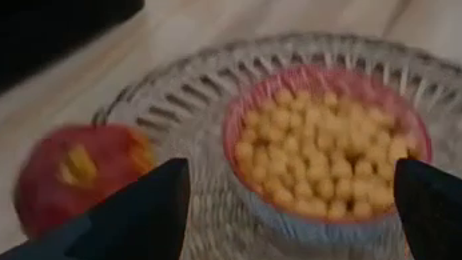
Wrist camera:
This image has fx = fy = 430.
- remaining stroke from fingertips to the red apple (mm): 97
- the bowl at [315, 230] depth along approach from the jaw tips (mm): 91
- the red apple side-to-side offset from the jaws (mm; count right as positive): -96
- wrist frame vert delta from the gripper's centerline to the bowl (mm; use signs: + is up): -81
- sideways offset of the bowl from fingertips (mm; count right as positive): 19
